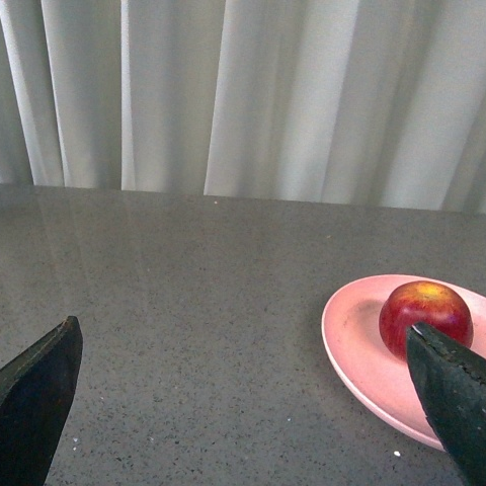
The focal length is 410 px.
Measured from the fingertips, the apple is 33 cm away.
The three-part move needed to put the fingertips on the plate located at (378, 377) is 16 cm right, 23 cm down and 19 cm forward.
